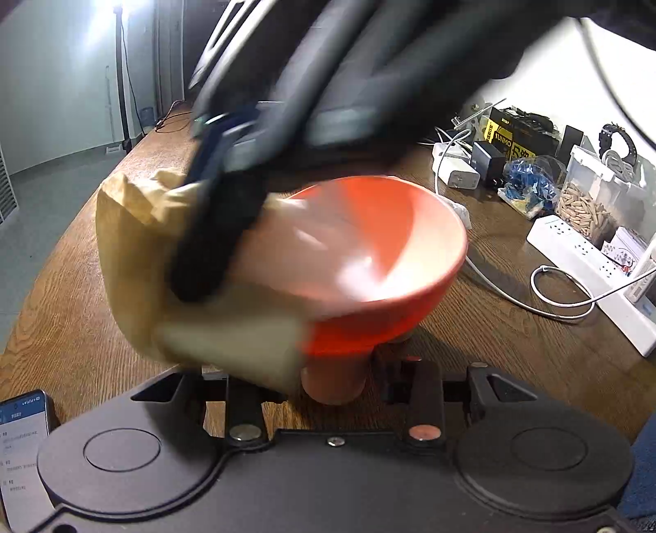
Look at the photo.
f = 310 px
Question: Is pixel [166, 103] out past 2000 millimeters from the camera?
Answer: yes

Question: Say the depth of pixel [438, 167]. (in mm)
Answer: 412 millimeters or so.

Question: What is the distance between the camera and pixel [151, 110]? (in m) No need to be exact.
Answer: Roughly 2.78 meters from the viewpoint.

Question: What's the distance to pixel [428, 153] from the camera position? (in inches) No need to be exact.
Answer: Roughly 19 inches from the viewpoint.

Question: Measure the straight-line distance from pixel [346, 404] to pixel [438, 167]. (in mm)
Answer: Around 368 millimeters.

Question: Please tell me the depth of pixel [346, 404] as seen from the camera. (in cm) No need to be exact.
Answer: 16 centimeters.

